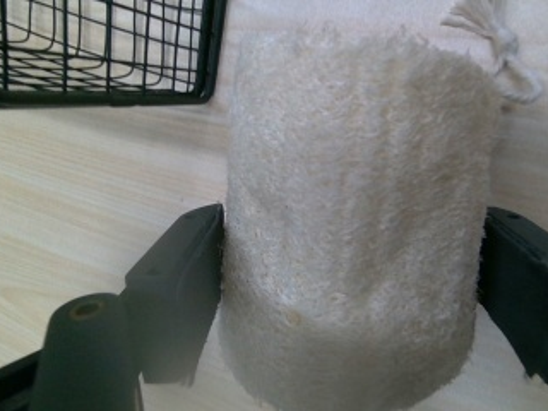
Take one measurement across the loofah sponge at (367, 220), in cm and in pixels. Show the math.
Physical size ≈ 5.3 cm
Endpoints: (226, 213), (481, 226)
Size in the image = sqrt((481 - 226)^2 + (226 - 213)^2) = 255 px
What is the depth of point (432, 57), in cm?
6.1
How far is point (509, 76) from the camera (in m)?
0.107
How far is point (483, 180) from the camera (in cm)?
7.2
